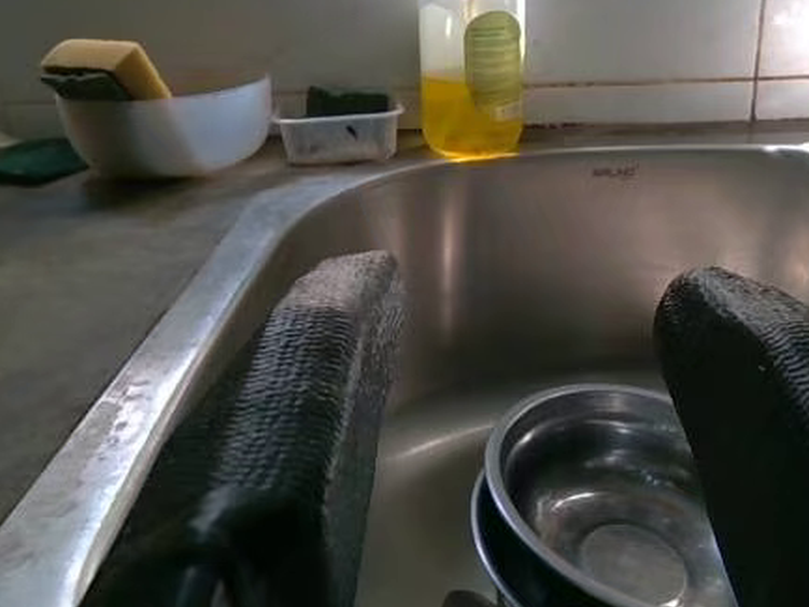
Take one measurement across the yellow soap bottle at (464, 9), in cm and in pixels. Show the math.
Physical size ≈ 6.9 cm
Edge pixels: (419, 9), (524, 9)
Apparent size = 524 − 419 = 105 px
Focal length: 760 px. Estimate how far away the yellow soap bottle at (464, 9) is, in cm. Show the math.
Distance from the camera = focal length × physical size / apparent size = 760 × 6.9 / 105 = 49.9 cm
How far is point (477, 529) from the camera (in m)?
0.336
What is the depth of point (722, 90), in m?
0.573
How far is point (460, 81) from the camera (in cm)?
49.4
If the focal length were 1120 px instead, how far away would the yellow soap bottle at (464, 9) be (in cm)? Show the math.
Distance from the camera = focal length × physical size / apparent size = 1120 × 6.9 / 105 = 73.6 cm
